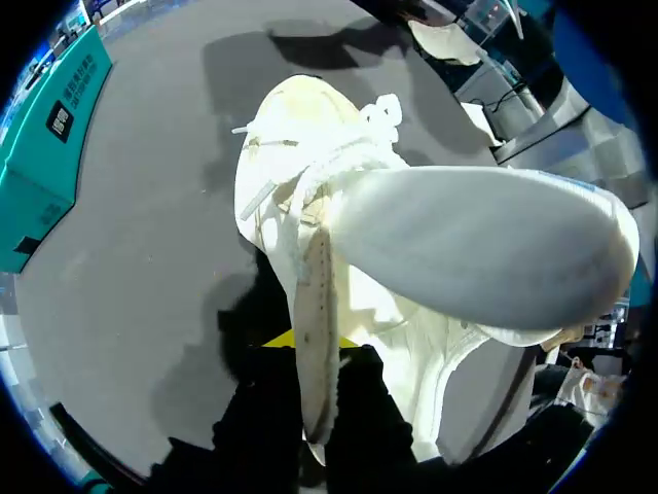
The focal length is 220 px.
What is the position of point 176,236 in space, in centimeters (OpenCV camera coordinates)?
(-12.9, -0.9, 16.1)

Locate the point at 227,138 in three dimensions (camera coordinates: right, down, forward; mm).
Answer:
(-93, -107, 182)

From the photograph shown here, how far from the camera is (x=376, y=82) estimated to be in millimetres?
228

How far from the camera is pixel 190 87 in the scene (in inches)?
7.12

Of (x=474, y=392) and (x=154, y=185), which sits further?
(x=474, y=392)

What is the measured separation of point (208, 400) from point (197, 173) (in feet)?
0.70

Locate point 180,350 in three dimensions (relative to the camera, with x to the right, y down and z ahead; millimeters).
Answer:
(-126, 92, 147)

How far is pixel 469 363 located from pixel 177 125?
446 millimetres

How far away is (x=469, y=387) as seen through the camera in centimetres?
19.4

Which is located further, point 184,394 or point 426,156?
point 426,156

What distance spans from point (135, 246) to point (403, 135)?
0.31m

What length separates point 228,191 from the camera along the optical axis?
0.17 meters

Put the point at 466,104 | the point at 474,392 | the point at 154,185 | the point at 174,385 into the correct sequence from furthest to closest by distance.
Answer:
the point at 466,104 → the point at 474,392 → the point at 154,185 → the point at 174,385

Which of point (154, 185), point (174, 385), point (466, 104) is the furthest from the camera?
point (466, 104)

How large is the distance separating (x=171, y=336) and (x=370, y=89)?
0.35 meters

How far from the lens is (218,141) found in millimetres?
179

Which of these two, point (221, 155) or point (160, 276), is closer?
point (160, 276)

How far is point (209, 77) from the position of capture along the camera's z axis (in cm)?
18.7

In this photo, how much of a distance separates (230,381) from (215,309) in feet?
0.22

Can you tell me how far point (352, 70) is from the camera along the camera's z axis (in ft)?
0.74

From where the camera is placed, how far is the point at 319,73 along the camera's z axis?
214mm

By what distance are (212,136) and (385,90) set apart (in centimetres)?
22.4

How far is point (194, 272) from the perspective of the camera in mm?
161
